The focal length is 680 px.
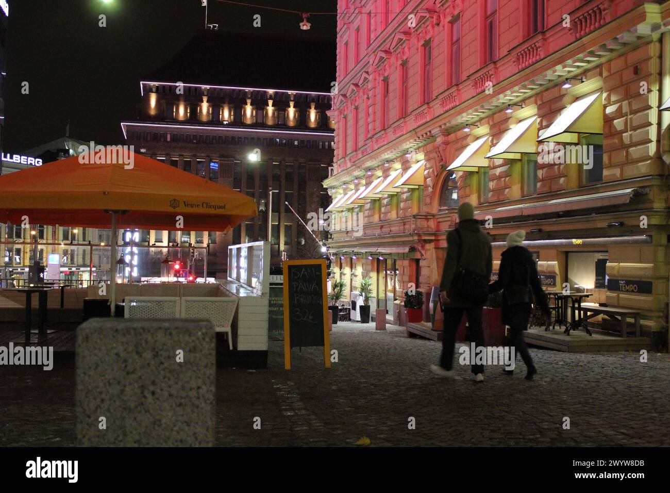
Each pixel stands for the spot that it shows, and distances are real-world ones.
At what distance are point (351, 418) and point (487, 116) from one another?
17.0 metres

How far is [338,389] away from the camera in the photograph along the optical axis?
8.22m

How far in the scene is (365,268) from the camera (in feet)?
123

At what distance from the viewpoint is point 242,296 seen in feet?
33.2

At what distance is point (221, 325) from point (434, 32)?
790 inches

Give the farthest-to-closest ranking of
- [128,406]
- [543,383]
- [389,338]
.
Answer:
1. [389,338]
2. [543,383]
3. [128,406]

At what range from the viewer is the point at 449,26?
25422 millimetres

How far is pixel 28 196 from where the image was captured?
9.45 meters

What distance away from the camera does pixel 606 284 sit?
50.9 ft

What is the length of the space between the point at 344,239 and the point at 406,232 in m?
13.7

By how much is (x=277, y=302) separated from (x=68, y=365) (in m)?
5.45

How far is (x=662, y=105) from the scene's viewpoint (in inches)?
506

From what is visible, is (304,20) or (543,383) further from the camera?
(304,20)

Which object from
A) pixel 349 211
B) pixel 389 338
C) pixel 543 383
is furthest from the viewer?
pixel 349 211

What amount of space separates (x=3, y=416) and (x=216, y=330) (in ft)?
11.7

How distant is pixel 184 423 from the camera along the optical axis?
3.19m

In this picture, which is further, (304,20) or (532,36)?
(304,20)

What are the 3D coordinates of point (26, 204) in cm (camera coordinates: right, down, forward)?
(-428, -57, 946)

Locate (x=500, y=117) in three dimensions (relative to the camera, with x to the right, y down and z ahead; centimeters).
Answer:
(504, -393, 2080)

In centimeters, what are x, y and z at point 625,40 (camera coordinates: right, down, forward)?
(603, -428, 1420)

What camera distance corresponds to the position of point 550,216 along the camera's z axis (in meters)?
16.8

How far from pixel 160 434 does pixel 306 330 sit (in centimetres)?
739

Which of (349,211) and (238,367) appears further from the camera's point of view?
(349,211)
